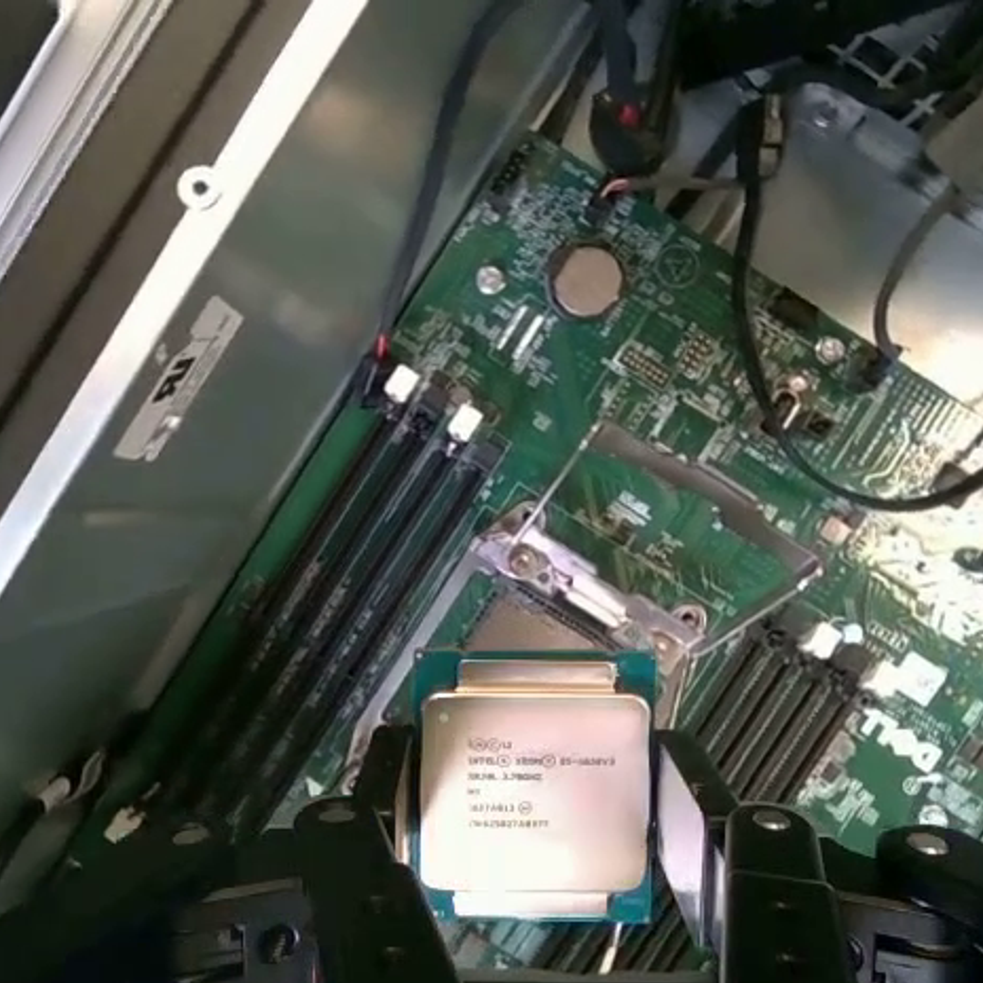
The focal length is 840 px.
the green motherboard depth from viewpoint (cm) ... 24.3
distance between the green motherboard at (x=962, y=597) and the small square silver-topped cpu at (x=535, y=770) (cm) ... 17.0
width (the small square silver-topped cpu) (cm) ... 3.9
